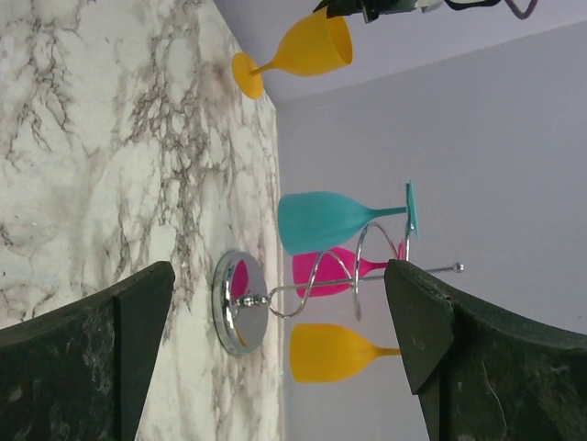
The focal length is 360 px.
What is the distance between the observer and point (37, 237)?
0.253 m

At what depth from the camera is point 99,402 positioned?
0.091 metres

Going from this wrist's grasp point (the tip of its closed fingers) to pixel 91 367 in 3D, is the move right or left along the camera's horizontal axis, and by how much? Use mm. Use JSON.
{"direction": "left", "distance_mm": 43}

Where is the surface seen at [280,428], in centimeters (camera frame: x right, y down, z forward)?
(-2.6, 34.9, 60.8)

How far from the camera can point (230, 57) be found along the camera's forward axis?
2.098 feet

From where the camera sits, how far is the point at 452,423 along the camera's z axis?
90 millimetres

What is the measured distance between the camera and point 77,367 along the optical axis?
0.268 ft

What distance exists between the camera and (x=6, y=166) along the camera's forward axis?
0.786 feet

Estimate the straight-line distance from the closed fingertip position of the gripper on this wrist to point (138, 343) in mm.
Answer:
59

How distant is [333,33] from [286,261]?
432mm

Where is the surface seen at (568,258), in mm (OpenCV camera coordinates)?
(457, 61, 597)

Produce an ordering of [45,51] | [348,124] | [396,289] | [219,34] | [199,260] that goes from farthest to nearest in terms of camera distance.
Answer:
1. [348,124]
2. [219,34]
3. [199,260]
4. [45,51]
5. [396,289]

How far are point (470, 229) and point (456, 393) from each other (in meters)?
0.641

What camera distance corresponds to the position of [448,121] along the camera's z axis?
74.9cm

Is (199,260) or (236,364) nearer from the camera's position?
(199,260)

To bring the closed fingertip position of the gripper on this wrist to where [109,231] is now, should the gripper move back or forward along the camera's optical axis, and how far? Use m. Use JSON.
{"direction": "forward", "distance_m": 0.167}

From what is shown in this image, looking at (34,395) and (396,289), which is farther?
(396,289)

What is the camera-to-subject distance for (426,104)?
0.778 meters

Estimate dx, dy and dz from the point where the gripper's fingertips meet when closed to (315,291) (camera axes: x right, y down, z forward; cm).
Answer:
(3.7, 8.7, 39.7)

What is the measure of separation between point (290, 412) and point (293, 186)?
1.490ft

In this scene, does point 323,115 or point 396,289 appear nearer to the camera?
point 396,289

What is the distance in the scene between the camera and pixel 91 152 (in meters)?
0.309

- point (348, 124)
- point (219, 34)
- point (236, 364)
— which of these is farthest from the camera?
point (348, 124)

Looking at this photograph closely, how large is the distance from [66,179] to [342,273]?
0.367 m

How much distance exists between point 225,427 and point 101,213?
30.6 cm

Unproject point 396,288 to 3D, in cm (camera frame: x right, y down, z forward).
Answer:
(3.8, 2.4, 13.5)

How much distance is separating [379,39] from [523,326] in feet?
2.571
